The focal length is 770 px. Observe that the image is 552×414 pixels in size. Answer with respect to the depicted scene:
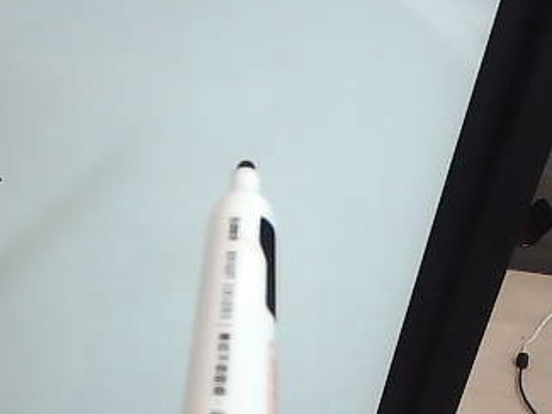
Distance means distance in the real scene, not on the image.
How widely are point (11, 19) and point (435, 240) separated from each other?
20.6 centimetres

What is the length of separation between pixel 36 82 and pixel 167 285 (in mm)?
111

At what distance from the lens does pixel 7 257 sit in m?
0.364

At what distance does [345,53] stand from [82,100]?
113 millimetres

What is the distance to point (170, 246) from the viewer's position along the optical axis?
363 mm

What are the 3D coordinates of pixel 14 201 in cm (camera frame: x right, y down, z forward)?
(-11.8, -0.3, 35.1)

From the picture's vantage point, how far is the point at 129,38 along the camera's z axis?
0.320 meters

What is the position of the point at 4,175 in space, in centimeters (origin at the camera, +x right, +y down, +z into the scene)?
(-12.0, -1.4, 34.6)

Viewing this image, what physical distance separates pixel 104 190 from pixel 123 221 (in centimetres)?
1.7

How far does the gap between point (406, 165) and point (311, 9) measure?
0.081m

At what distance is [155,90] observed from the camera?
330mm

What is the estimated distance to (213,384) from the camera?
0.117m

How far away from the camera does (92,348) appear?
0.388m

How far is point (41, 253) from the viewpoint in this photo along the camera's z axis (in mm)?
364

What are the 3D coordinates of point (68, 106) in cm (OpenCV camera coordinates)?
(-8.8, -4.3, 33.2)

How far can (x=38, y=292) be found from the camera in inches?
14.69

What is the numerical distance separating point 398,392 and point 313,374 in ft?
0.148

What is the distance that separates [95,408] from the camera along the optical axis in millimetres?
405
